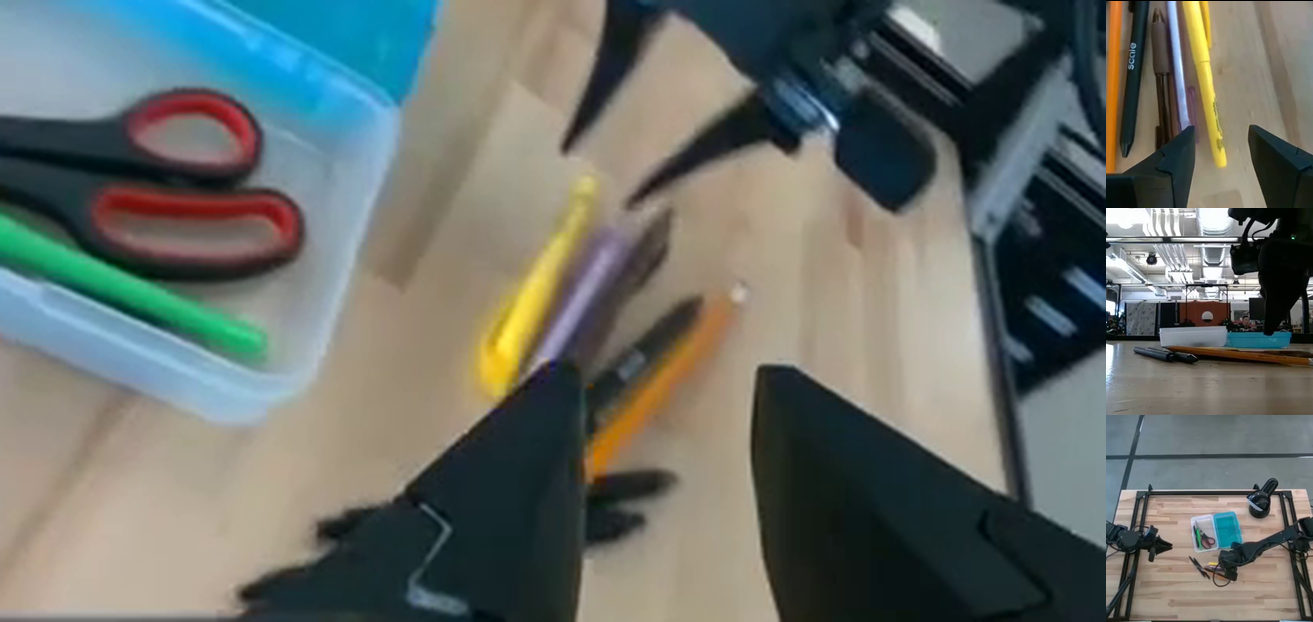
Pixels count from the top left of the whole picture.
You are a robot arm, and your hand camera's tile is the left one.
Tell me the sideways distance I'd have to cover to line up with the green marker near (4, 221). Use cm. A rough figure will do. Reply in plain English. In the left-right direction, the green marker near (4, 221) is displaced from the claw by 17 cm left.
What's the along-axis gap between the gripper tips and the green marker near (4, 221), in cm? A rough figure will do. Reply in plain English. The axial distance from the jaws to the green marker near (4, 221) is 17 cm.
